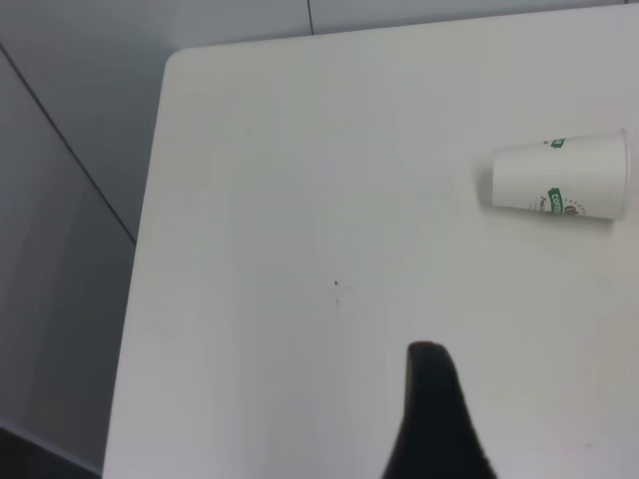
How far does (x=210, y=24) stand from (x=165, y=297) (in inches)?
14.79

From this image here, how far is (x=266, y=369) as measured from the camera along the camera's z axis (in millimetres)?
573

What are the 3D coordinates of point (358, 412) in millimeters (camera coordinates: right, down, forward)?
(29, 147, 542)

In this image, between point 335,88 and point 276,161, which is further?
point 335,88

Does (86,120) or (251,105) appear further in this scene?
(86,120)

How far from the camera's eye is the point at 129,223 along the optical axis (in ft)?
3.81

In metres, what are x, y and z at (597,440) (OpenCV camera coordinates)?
(0.223, 0.160, 0.508)

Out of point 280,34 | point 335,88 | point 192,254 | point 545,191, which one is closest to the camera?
point 545,191

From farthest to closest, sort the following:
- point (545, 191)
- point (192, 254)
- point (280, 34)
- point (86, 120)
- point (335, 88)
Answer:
point (86, 120) > point (280, 34) > point (335, 88) > point (192, 254) > point (545, 191)

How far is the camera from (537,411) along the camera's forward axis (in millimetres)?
526

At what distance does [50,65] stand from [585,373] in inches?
29.74

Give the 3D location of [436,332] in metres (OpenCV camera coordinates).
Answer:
(0.103, 0.081, 0.573)

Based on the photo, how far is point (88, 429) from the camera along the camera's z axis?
1081mm

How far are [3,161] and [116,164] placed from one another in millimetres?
217

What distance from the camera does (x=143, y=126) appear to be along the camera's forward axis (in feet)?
3.09

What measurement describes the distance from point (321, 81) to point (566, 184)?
0.33 meters

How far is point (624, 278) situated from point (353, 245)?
0.849 feet

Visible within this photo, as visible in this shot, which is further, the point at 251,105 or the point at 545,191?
the point at 251,105

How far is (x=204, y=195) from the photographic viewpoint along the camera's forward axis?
69.1cm

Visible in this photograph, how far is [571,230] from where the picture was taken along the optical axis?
614mm

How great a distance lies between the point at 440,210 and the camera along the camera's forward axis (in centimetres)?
64.4

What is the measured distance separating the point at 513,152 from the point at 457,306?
0.16m

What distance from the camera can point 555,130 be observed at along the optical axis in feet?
2.24
